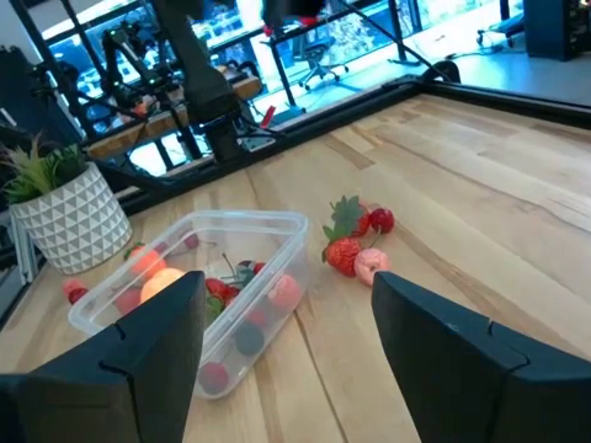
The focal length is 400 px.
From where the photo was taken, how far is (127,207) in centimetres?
69.8

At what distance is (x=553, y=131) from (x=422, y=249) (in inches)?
9.52

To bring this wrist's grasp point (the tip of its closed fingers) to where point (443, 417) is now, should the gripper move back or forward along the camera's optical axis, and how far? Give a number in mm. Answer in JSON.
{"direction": "back", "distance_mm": 32}

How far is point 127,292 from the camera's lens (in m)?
0.369

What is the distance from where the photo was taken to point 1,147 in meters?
0.570

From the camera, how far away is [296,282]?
1.126ft

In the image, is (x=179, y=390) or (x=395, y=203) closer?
(x=179, y=390)

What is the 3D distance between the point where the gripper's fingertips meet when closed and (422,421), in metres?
0.042

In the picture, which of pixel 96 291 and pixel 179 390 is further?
pixel 96 291

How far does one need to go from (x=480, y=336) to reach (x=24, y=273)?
2.331 feet

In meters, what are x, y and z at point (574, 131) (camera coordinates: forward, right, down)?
(0.458, 0.302, -0.099)

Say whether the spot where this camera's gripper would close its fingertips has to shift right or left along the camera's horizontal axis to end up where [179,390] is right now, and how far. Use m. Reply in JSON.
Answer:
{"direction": "left", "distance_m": 0.024}

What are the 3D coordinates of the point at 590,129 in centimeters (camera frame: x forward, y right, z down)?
(44.9, 31.2, -9.8)

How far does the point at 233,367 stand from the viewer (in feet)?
0.973

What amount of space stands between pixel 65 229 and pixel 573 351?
563 millimetres

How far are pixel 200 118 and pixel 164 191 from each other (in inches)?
6.06

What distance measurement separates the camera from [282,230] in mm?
350

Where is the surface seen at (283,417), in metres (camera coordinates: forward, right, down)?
(0.261, -0.008, 0.129)

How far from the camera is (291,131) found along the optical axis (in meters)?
0.762

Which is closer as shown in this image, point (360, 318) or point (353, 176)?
point (360, 318)

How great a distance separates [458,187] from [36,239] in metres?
0.554

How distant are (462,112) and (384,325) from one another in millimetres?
595

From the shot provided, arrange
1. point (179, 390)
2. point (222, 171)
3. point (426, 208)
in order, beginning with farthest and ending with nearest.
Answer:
point (222, 171)
point (426, 208)
point (179, 390)

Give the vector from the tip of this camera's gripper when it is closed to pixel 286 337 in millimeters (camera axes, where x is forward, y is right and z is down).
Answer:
(215, -9, 76)

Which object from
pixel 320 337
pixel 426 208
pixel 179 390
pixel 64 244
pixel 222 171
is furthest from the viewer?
pixel 222 171

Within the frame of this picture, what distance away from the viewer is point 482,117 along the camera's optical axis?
1.891 feet

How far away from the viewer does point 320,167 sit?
615mm
